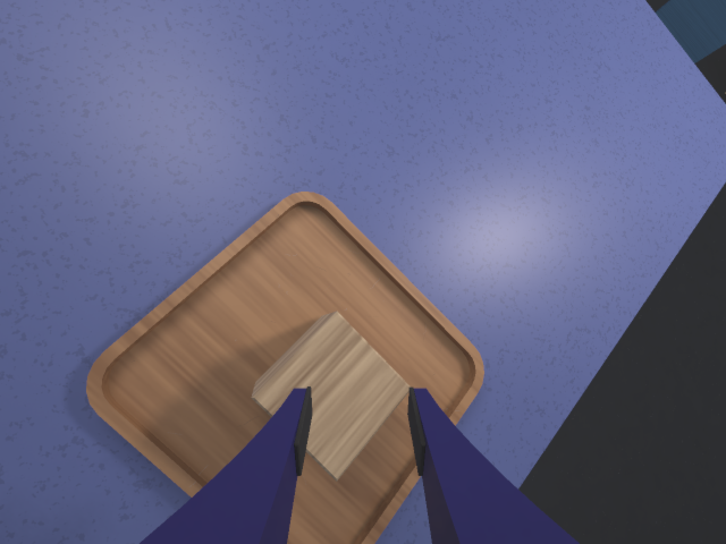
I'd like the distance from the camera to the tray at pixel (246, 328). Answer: approx. 19.4 cm
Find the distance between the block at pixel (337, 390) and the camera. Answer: approx. 15.0 cm
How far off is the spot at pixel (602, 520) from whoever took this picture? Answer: approx. 126.4 cm
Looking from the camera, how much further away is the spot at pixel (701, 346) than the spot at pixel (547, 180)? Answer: approx. 128.5 cm
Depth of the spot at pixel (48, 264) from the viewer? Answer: approx. 17.6 cm
